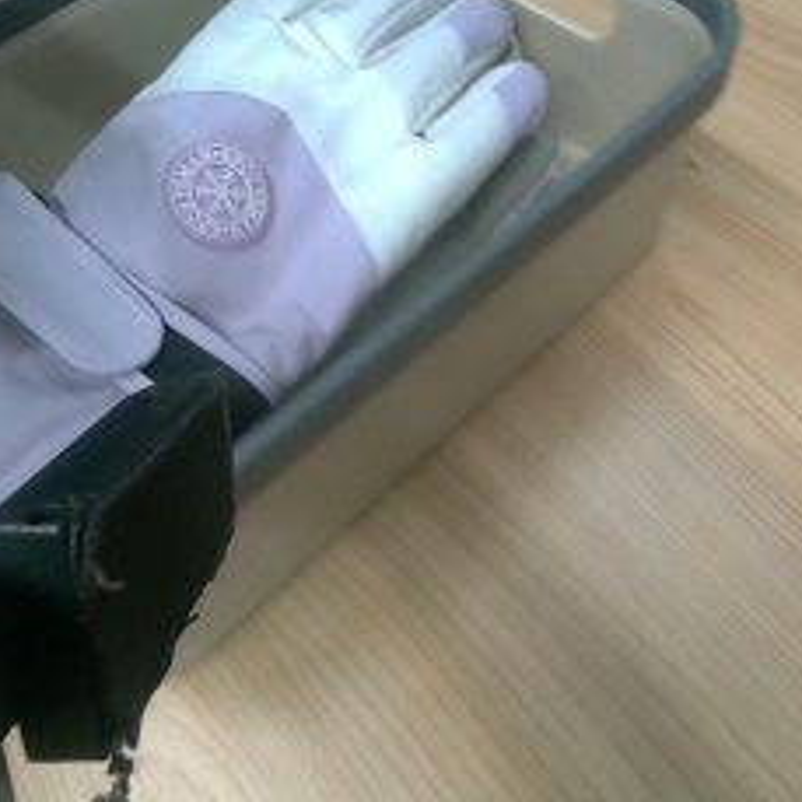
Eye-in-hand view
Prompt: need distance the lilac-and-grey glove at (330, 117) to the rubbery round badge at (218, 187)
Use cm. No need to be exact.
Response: Around 4 cm

